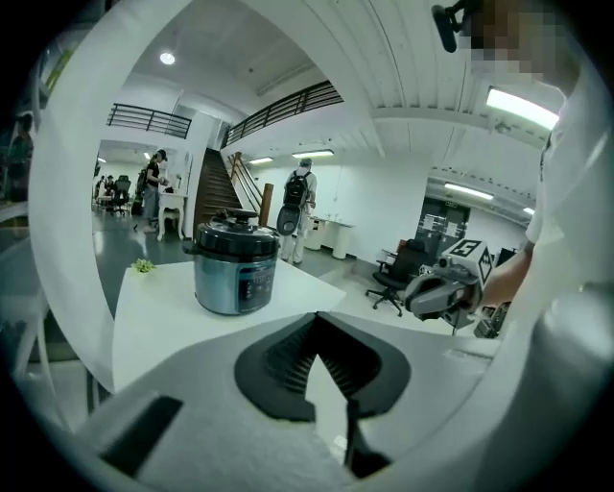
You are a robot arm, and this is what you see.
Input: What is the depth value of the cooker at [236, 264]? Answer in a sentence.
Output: Looking through the camera, the cooker at [236, 264] is about 30.7 centimetres away.
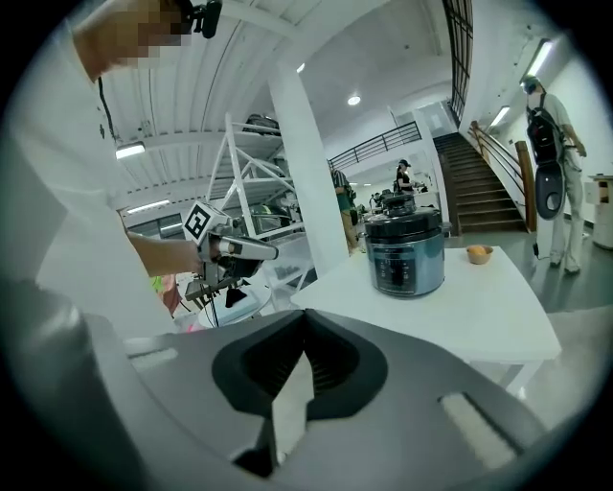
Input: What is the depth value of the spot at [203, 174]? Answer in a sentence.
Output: Looking through the camera, the spot at [203, 174] is about 317.8 centimetres away.
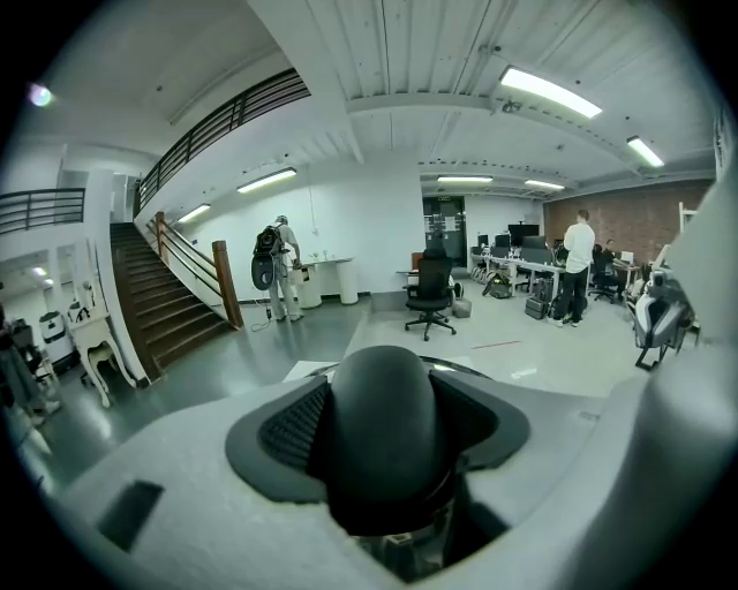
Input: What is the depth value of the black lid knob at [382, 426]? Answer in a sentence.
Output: Looking through the camera, the black lid knob at [382, 426] is about 7.5 centimetres away.
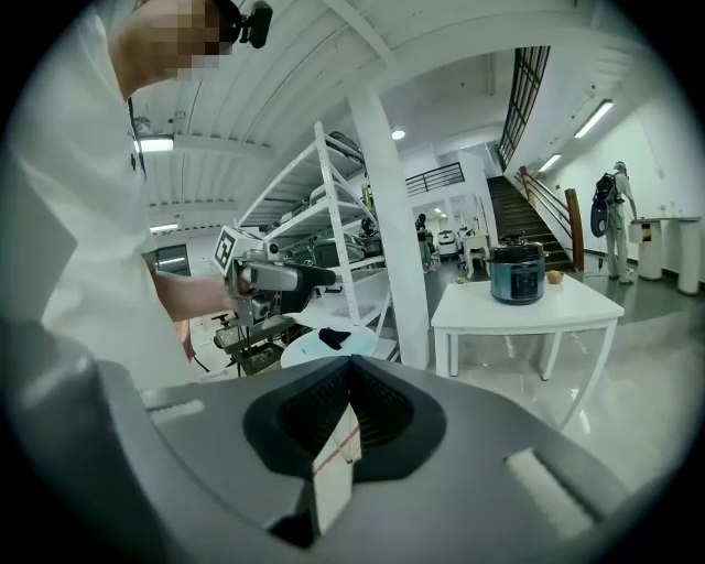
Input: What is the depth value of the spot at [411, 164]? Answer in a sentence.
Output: Looking through the camera, the spot at [411, 164] is about 591.9 centimetres away.
